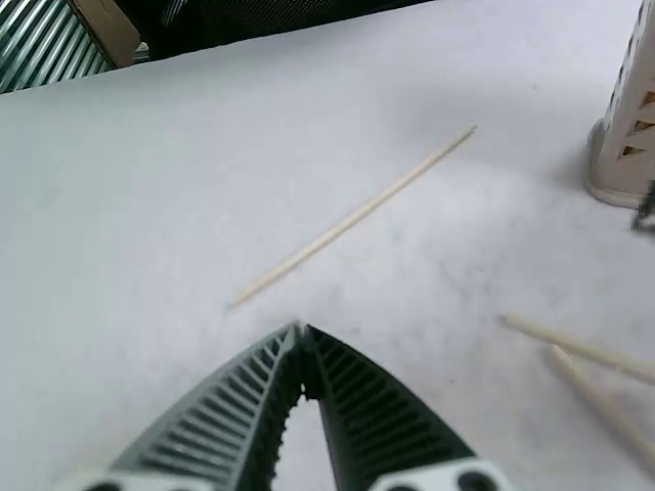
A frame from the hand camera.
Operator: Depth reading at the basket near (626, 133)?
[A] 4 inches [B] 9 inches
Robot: [B]
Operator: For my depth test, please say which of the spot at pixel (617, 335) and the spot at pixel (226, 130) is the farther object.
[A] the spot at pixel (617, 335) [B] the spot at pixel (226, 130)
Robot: [B]
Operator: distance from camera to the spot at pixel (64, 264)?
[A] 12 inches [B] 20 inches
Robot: [A]
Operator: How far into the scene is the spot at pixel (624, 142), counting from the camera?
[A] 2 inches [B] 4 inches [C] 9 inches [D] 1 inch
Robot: [C]
